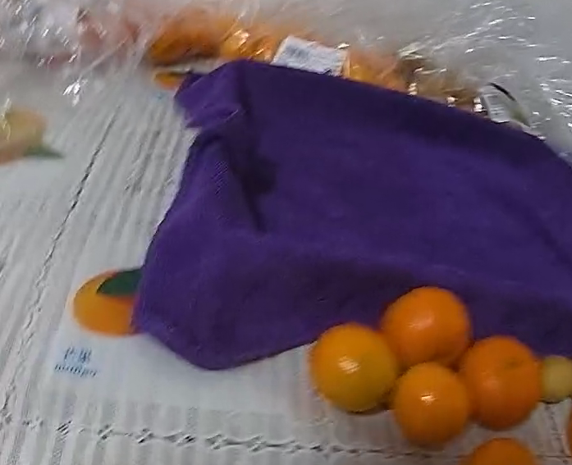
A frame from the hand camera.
Relative to the camera, point 65,67 sits at a depth of 31.5 centimeters.
The z-distance from the camera to point 219,152 is 25.0 centimeters.
The estimated depth of point 487,236 from the camera is 31.1 centimeters.
In camera coordinates, point 179,106 has a depth of 35.8 centimeters.
Checking point 346,462 against point 88,235, the one with less depth is point 346,462.
Point 407,414 appears at a camera distance of 17.9 centimeters.
